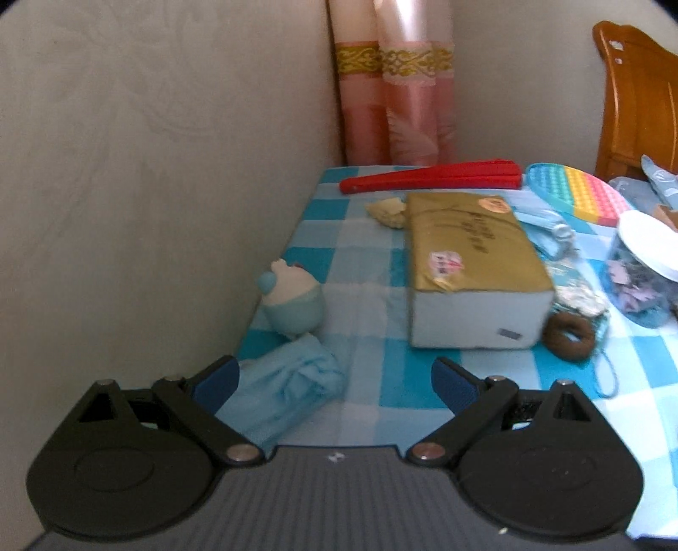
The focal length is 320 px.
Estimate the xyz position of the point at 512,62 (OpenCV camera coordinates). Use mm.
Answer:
(612, -769, 766)

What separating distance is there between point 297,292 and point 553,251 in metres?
0.251

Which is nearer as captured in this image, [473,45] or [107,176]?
[107,176]

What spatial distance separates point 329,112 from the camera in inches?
19.75

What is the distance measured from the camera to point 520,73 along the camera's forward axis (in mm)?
782

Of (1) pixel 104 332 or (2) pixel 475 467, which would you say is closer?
(2) pixel 475 467

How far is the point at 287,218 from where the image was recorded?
1.103 feet

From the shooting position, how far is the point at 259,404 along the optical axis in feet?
0.537

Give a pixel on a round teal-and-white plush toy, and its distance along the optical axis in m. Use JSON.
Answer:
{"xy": [293, 303], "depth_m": 0.212}

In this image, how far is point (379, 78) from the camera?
1.635 feet

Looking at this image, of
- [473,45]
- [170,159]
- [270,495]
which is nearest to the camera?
[270,495]

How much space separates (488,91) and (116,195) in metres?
1.170

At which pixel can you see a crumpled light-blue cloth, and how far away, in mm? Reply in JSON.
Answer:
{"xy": [288, 386], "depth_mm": 173}

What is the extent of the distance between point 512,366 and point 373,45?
56.6cm

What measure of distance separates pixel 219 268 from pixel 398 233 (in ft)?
0.639

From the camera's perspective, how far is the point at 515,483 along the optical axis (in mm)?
45

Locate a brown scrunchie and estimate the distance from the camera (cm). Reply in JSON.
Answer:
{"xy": [570, 333], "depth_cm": 19.4}

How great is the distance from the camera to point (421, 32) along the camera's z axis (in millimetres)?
377

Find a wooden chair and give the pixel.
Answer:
[636,102]

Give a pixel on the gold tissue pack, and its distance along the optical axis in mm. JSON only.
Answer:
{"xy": [470, 267], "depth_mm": 182}

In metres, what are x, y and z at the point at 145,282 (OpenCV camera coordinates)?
(-0.094, -0.001, 0.136)

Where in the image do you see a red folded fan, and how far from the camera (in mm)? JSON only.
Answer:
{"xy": [428, 178], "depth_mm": 407}

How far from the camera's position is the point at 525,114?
878 millimetres
